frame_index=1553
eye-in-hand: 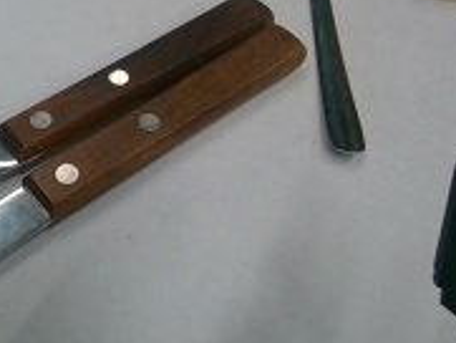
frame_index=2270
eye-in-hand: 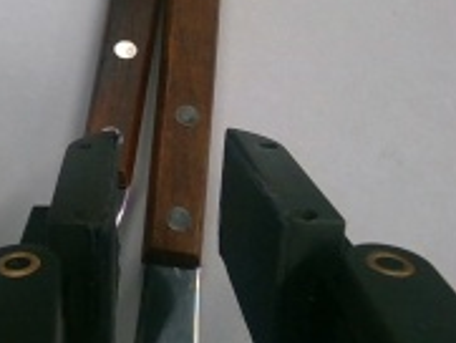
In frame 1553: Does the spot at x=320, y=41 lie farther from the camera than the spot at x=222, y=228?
yes
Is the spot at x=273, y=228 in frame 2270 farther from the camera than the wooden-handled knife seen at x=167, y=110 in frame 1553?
no
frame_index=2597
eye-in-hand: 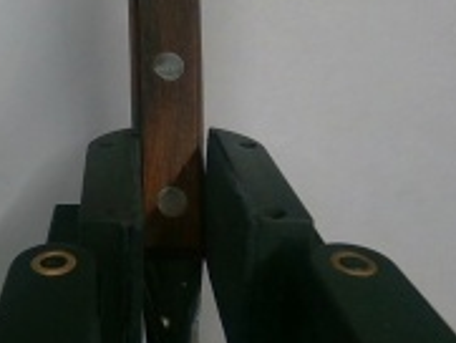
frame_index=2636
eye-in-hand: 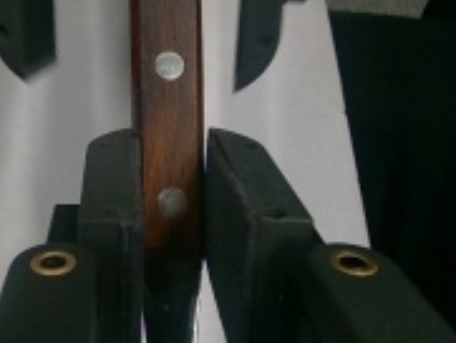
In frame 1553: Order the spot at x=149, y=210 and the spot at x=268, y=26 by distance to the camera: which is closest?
the spot at x=149, y=210
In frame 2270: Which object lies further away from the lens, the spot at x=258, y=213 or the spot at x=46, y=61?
the spot at x=46, y=61
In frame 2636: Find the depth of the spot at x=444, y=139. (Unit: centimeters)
27.9 cm
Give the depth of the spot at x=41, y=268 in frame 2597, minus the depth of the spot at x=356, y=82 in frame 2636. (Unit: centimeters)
-21.7 cm
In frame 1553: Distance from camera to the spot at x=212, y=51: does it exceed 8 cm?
yes
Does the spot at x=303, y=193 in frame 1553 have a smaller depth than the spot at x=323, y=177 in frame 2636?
yes
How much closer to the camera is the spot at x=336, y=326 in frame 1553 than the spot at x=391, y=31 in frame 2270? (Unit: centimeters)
3.9 cm
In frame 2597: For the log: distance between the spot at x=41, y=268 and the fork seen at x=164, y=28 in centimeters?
4.8 cm
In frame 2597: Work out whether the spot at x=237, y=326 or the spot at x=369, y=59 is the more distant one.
the spot at x=369, y=59
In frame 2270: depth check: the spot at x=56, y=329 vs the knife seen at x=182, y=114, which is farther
the knife seen at x=182, y=114
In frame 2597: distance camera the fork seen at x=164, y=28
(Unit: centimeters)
9.4 cm
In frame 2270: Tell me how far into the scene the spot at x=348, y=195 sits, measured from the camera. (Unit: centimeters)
15.1 cm
